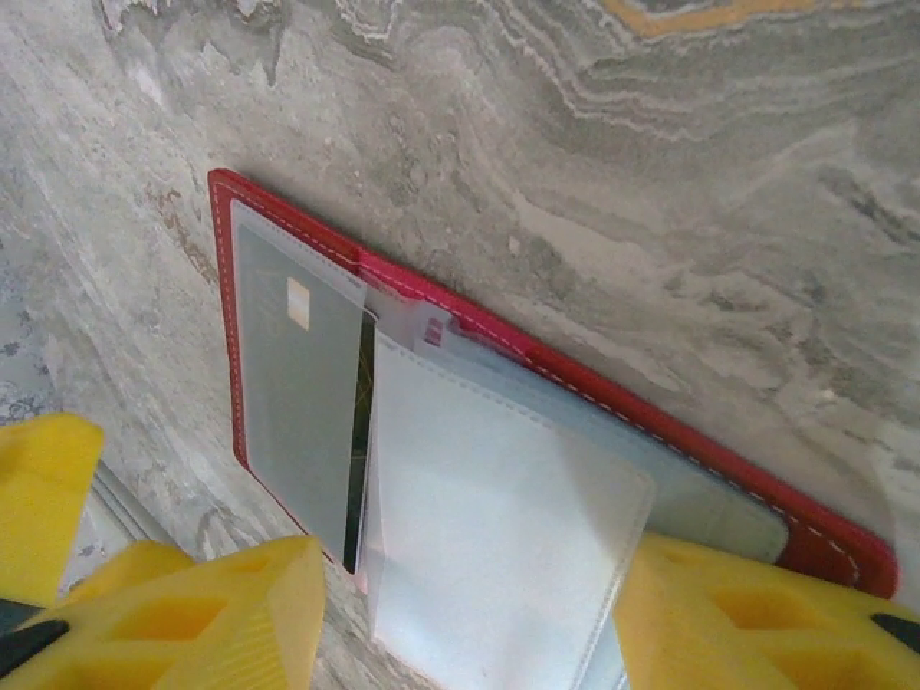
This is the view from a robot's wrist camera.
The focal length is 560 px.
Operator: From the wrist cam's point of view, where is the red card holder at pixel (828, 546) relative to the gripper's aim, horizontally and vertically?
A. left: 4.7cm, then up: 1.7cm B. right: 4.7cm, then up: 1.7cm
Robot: B.
